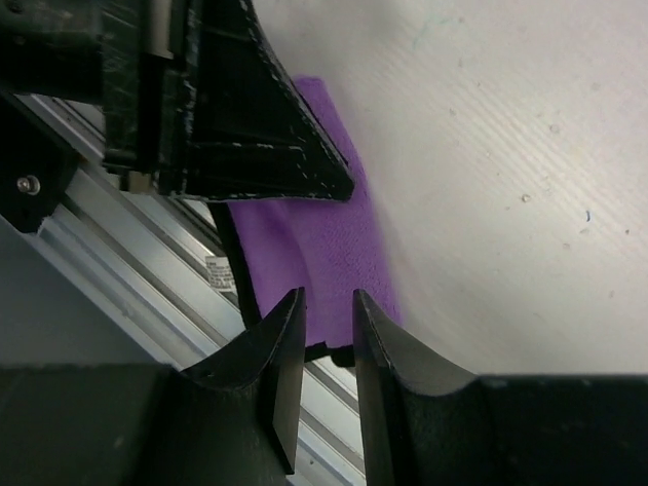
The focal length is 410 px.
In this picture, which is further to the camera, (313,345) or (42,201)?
(42,201)

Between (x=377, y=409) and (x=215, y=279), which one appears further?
(x=215, y=279)

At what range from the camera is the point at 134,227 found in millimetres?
263

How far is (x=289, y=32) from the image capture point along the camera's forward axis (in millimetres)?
221

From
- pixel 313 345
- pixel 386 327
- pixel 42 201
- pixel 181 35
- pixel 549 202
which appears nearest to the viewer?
pixel 386 327

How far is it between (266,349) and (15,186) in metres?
0.273

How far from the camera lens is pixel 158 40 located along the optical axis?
12.7cm

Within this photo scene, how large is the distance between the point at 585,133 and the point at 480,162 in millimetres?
50

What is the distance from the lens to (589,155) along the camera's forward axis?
0.632 ft

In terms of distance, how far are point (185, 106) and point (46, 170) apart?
0.593 ft

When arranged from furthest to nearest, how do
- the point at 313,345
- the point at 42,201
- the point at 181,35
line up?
the point at 42,201 → the point at 313,345 → the point at 181,35

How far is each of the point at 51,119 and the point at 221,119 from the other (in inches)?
7.09

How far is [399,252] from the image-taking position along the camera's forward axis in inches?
8.83

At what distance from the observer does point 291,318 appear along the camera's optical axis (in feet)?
0.371

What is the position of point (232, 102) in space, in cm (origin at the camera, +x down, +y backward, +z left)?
(-5.3, -15.3, 3.4)

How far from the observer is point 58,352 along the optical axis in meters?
0.294

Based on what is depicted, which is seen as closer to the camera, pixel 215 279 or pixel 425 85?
pixel 425 85

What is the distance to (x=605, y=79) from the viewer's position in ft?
0.611

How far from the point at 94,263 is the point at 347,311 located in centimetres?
17.7

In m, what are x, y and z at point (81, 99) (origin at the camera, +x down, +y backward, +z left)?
(-0.050, -0.143, 0.085)

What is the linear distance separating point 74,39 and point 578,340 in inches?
9.96

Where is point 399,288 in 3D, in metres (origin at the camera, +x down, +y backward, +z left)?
(0.026, -0.227, -0.043)

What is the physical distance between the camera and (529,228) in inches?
8.07
